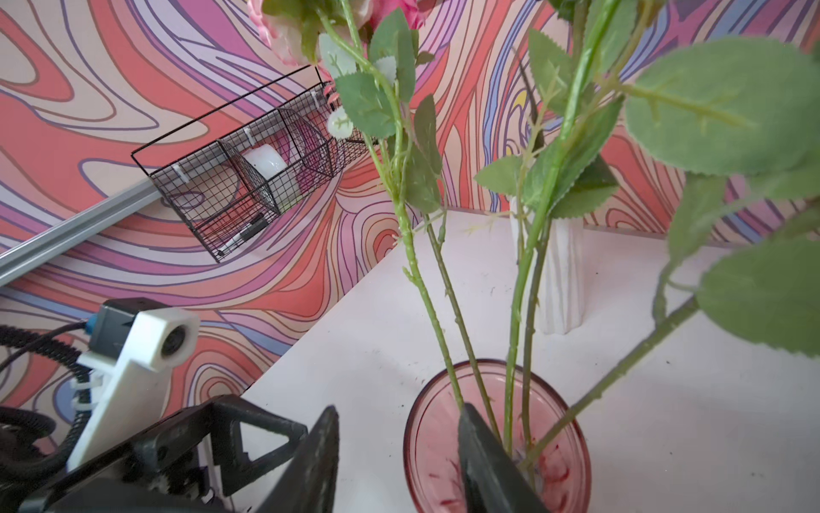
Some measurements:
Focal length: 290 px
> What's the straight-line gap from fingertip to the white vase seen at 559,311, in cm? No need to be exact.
37 centimeters
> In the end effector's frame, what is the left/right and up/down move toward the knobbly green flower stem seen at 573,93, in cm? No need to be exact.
7 centimeters right, 9 centimeters up
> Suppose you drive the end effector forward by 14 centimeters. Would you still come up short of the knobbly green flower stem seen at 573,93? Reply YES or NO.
NO
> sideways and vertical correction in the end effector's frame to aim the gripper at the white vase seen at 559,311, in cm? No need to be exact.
23 centimeters right, 15 centimeters down
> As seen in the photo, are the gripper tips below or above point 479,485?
above
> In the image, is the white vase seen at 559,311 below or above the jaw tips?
above
